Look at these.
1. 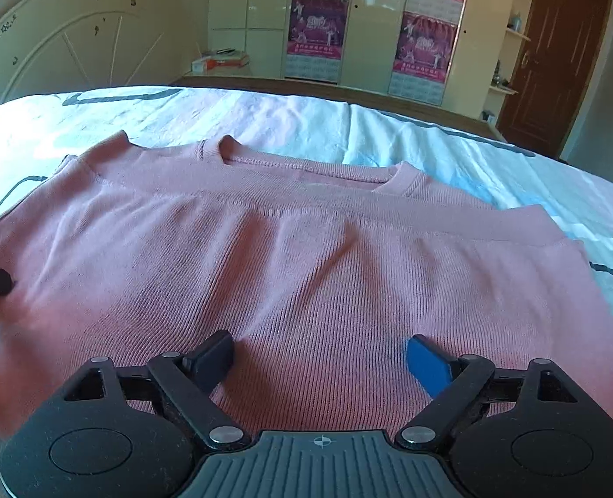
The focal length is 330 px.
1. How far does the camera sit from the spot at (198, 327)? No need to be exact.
Approximately 15 centimetres
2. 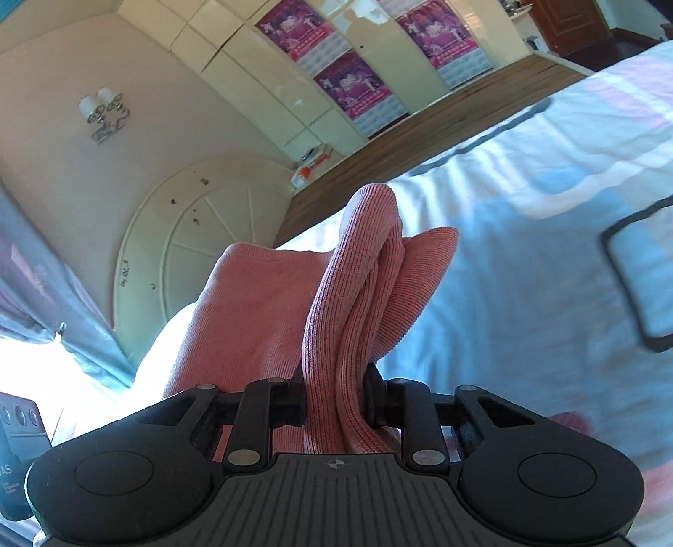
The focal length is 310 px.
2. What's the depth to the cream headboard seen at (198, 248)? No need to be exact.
Approximately 144 centimetres
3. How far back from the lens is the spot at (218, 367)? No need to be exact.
Approximately 14 centimetres
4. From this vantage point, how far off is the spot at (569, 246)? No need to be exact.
Approximately 19 centimetres
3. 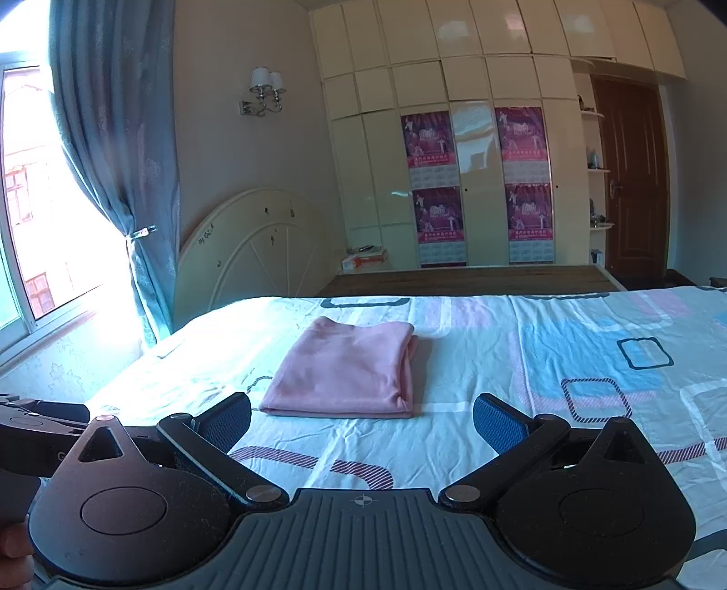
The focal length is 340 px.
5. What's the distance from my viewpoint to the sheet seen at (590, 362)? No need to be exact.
Approximately 50 centimetres
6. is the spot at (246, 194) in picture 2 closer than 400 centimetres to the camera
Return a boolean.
True
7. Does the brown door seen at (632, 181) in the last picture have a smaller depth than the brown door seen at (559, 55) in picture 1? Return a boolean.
False
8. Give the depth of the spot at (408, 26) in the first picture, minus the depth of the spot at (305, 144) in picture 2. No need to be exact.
-58 centimetres
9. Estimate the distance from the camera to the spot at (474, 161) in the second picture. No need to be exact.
Approximately 34 centimetres
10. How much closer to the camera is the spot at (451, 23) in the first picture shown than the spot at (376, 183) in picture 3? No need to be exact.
99 centimetres
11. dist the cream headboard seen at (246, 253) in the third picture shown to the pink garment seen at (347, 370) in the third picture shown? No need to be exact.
Approximately 120 centimetres
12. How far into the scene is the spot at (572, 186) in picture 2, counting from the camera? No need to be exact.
Approximately 22 centimetres
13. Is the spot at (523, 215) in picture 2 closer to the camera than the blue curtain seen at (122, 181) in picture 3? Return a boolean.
True
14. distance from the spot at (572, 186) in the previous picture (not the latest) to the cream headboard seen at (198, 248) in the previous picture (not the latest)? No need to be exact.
Approximately 152 centimetres
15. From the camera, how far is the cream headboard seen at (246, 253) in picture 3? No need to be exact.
Approximately 153 centimetres
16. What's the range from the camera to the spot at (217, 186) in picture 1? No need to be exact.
Approximately 24 centimetres
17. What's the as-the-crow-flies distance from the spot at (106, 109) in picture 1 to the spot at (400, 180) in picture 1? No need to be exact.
Approximately 43 centimetres
